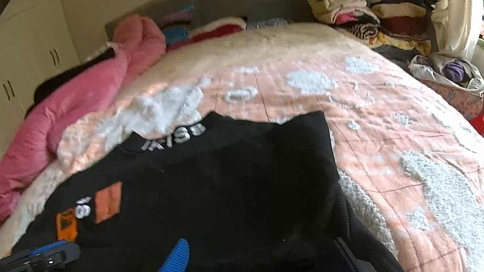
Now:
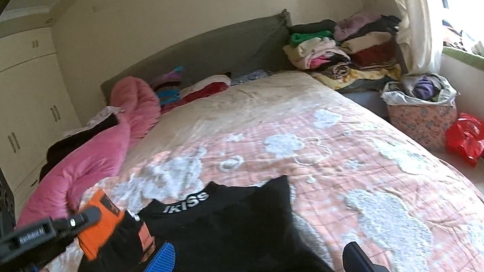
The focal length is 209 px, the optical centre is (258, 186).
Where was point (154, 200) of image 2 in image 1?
[134, 133]
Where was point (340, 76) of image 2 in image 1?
[366, 37]
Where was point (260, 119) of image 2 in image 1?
[279, 57]
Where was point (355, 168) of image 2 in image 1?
[407, 124]
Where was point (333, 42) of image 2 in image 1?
[364, 2]
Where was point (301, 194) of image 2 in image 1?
[343, 142]
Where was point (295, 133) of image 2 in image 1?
[325, 73]
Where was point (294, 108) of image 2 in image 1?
[320, 51]
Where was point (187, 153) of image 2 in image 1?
[187, 84]
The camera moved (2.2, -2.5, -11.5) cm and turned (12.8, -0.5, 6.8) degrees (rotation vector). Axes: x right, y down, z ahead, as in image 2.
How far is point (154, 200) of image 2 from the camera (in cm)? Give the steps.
Match in image 1: (134, 133)
Lens distortion: too large to triangulate
Depth ≈ 39.4 cm
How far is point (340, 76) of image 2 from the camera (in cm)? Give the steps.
Match in image 1: (366, 37)
Lens distortion: too large to triangulate
Depth ≈ 126.6 cm
